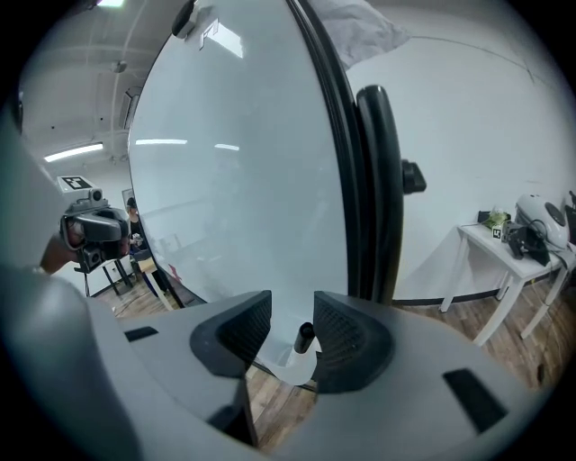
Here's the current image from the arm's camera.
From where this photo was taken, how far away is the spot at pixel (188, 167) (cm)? 17.9
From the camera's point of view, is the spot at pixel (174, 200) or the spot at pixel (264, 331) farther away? spot at pixel (174, 200)
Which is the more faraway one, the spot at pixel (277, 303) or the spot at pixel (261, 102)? spot at pixel (277, 303)
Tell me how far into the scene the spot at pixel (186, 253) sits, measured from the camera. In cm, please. 29.2
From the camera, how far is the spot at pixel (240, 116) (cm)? 11.4
